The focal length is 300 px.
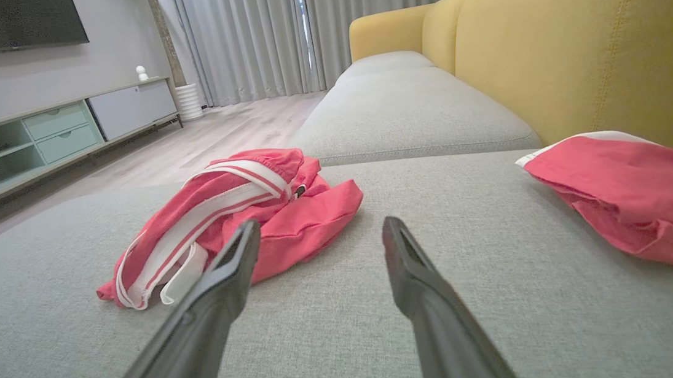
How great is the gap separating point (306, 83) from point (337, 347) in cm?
381.8

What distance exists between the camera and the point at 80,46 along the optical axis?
2296mm

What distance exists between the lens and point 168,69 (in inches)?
129.85

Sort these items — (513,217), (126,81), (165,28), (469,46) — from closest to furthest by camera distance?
1. (513,217)
2. (469,46)
3. (126,81)
4. (165,28)

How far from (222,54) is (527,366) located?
13.750 ft

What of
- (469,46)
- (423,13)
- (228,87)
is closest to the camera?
(469,46)

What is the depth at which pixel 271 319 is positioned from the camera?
0.215 metres

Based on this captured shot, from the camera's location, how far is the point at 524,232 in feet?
0.868

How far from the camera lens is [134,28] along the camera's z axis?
9.391 feet

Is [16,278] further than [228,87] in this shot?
No

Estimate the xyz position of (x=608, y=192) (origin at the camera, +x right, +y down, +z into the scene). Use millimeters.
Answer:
(196, 3, 225)

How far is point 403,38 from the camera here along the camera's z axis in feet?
8.478

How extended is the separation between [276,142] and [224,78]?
232.6cm

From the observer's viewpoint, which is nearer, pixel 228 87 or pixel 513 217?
pixel 513 217

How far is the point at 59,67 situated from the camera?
212.3 cm

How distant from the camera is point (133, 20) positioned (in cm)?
285.7

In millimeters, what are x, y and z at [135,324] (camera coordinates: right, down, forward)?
(-162, 110, 226)

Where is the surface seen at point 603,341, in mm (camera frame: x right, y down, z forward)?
(155, 89, 174)

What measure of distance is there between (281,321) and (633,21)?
63.8cm

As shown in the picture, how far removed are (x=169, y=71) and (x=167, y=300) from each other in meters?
3.809

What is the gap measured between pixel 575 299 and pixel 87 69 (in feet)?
10.670

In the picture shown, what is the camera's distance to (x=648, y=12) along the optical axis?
1.461 feet

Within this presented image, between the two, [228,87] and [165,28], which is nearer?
[165,28]
